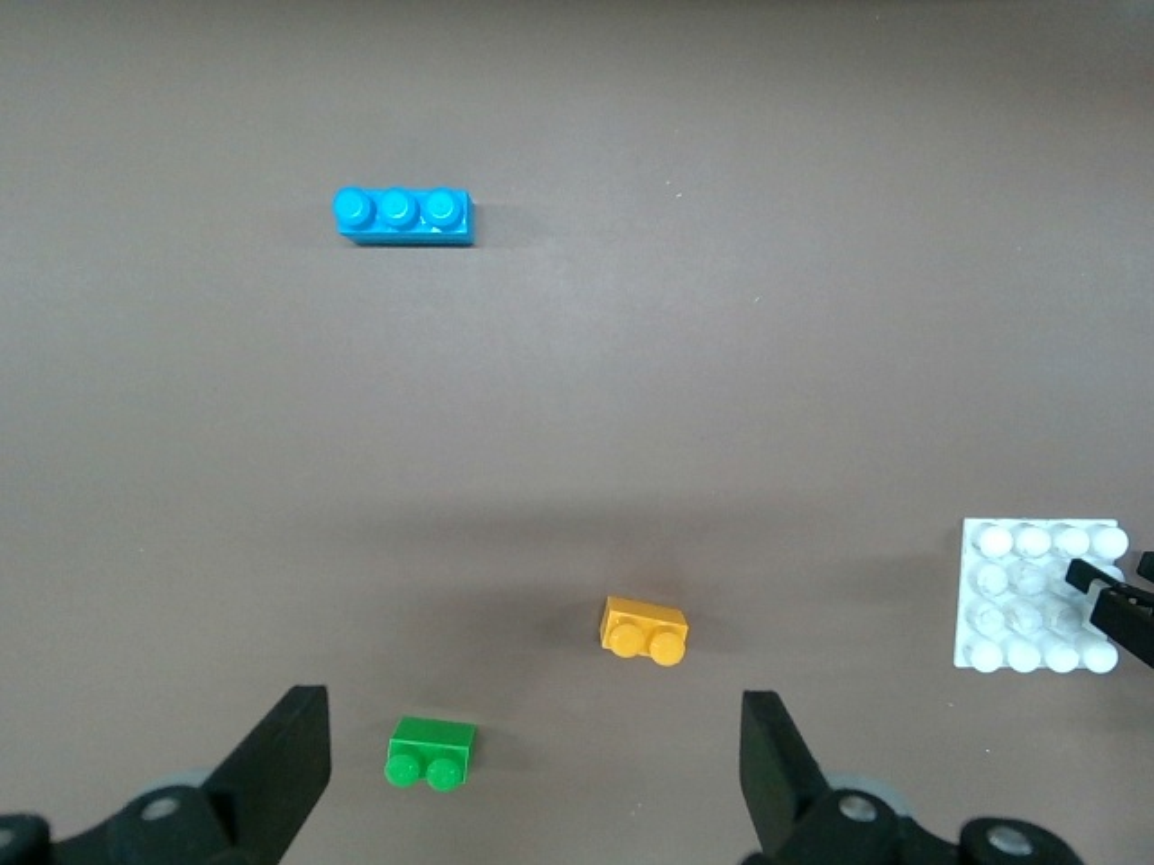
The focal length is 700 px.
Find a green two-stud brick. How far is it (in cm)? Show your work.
Position in the image: (430, 748)
Edges: (390, 749), (469, 759)
Size in pixels = sqrt((469 - 390)^2 + (759 - 749)^2) = 80 px
Real size: about 6.1 cm
Depth = focal length * real size / size in pixels = 700 * 6.1 / 80 = 53.4 cm
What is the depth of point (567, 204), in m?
0.540
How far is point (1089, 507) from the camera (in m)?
0.574
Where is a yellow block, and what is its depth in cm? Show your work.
Position in the image: (642, 629)
Edges: (601, 623), (684, 639)
Size in pixels = sqrt((684 - 601)^2 + (639 - 623)^2) = 85 px
Real size: about 6.4 cm
Depth = focal length * real size / size in pixels = 700 * 6.4 / 85 = 52.7 cm
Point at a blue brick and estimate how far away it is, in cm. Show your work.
Position in the image: (374, 217)
Edges: (336, 216), (473, 216)
Size in pixels = 473 - 336 = 137 px
Real size: about 9.6 cm
Depth = focal length * real size / size in pixels = 700 * 9.6 / 137 = 49.1 cm
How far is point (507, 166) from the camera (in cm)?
53.6
